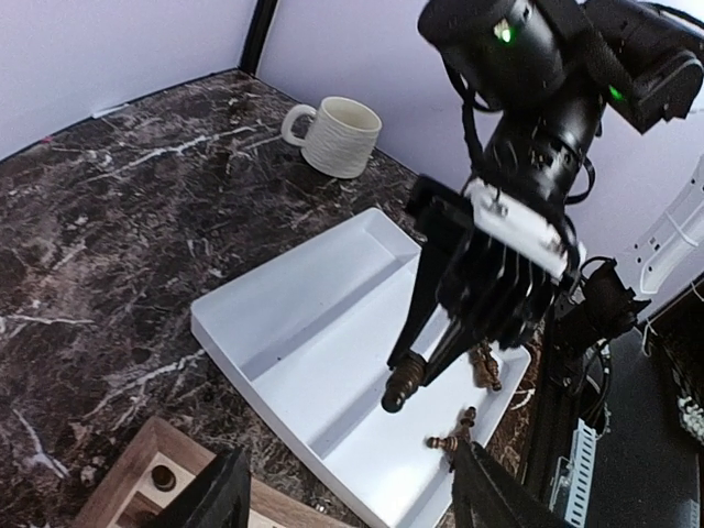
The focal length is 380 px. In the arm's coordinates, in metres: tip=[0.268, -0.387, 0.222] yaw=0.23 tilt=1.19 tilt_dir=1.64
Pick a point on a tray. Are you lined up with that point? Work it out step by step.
Tray: pixel (301, 330)
Spot straight below the gripper: (251, 514)
Gap right in the picture ≈ 0.031 m
Gap up in the picture ≈ 0.172 m
Picture right, in the arm's axes = (cos(yaw), sin(yaw)) = (cos(0.23), sin(0.23)) = (0.974, 0.228)
Picture up, in the arm's axes = (-sin(yaw), cos(yaw)) = (-0.228, 0.974)
Move = gap right * picture right + gap up * picture up = 0.031 * (0.974, 0.228) + 0.172 * (-0.228, 0.974) = (-0.009, 0.175) m
Goal = tip + move = (0.268, -0.387) + (-0.009, 0.175) = (0.259, -0.212) m
Distance to move = sqrt((-0.009)^2 + 0.175^2) = 0.175 m
Lined up (within 0.02 m)? 0.175 >= 0.02, so no
